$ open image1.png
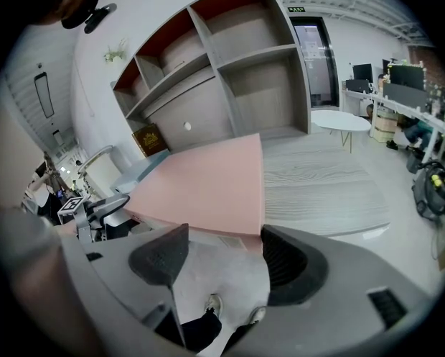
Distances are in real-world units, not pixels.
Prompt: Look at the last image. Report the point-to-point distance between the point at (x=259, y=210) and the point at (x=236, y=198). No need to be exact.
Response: Somewhere around 28 mm.

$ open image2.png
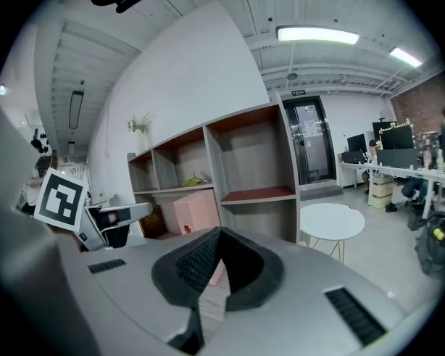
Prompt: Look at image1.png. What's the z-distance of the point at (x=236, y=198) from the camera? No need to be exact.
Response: Close to 117 mm.

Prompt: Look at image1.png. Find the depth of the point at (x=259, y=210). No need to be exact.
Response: 101 mm.

